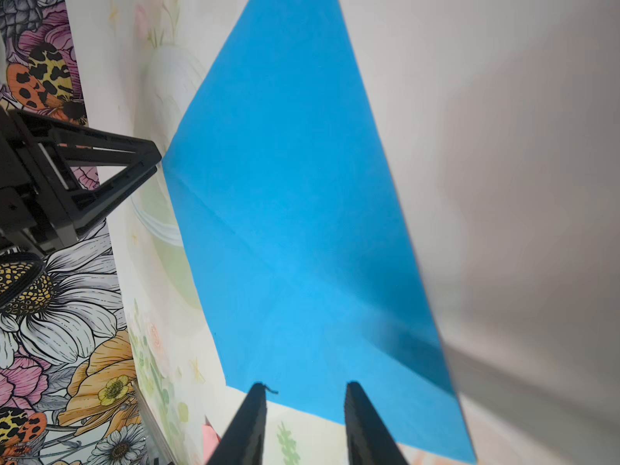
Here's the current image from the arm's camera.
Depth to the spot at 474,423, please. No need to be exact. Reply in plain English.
Somewhere near 86 millimeters.
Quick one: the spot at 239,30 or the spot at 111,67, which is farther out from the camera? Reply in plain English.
I think the spot at 111,67.
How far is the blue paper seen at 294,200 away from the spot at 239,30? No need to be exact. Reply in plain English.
Around 81 millimeters.
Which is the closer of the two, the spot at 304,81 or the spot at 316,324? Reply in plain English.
The spot at 304,81, by the look of it.
